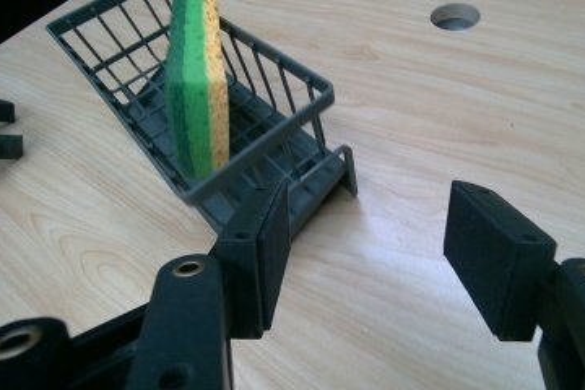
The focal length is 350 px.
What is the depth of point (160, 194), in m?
0.291
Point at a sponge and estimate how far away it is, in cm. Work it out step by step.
Position in the image: (194, 69)
Edges: (166, 89), (226, 89)
Apparent span = 226 - 166 = 60 px
Physical span ≈ 3.2 cm
Distance = focal length × physical span / apparent span = 350 × 3.2 / 60 = 18.7 cm
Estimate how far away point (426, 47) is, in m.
0.343
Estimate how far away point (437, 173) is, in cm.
26.2
